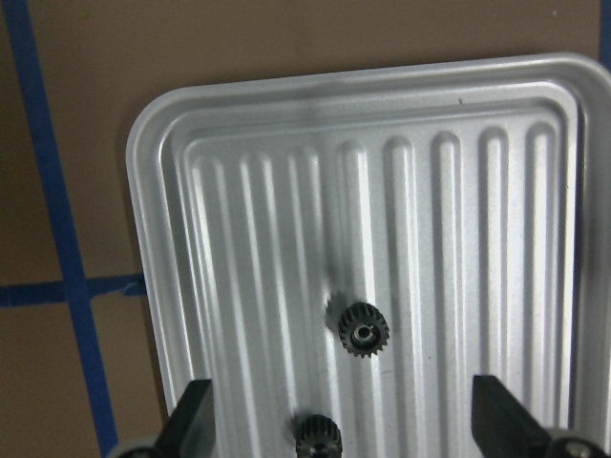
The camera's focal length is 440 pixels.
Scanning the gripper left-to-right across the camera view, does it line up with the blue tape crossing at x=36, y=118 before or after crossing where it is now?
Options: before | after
before
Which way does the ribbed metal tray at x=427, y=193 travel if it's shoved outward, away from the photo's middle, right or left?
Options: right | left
right
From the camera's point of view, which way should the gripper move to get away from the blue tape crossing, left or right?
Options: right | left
right
